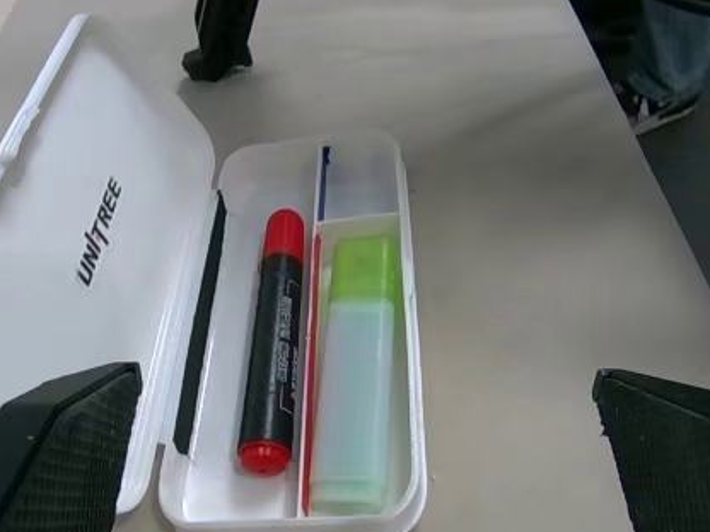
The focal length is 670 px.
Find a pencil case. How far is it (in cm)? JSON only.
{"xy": [123, 256], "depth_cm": 20.9}
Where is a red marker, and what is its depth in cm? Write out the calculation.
Location: (270, 341)
Edges: (252, 341), (299, 345)
Span in the image = √((299 − 252)² + (345 − 341)²) = 47 px
True span ≈ 1.6 cm
Depth = focal length × true span / span in the image = 670 × 1.6 / 47 = 22.8 cm
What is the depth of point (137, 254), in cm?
21.6
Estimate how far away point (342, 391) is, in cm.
21.1
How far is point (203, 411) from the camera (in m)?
0.235
